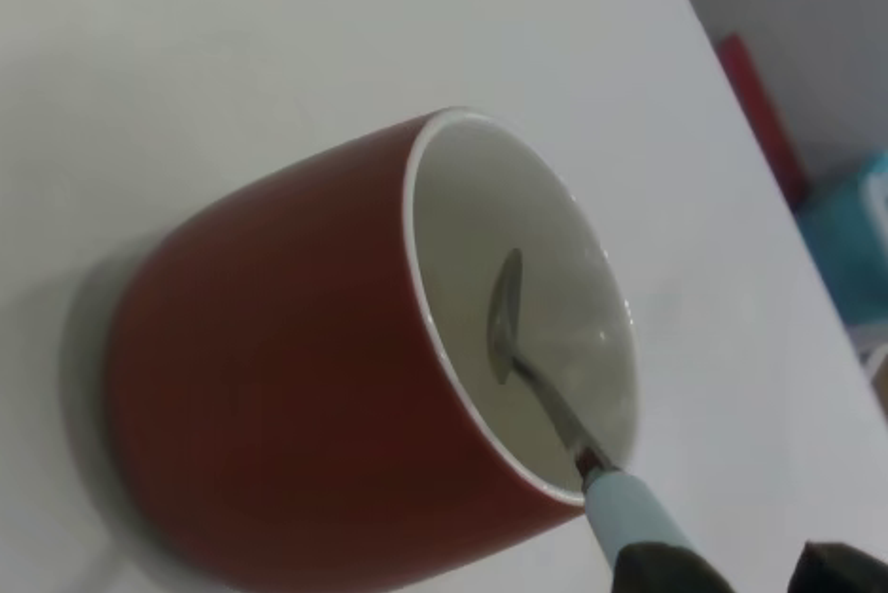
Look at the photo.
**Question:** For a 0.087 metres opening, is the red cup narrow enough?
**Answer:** No

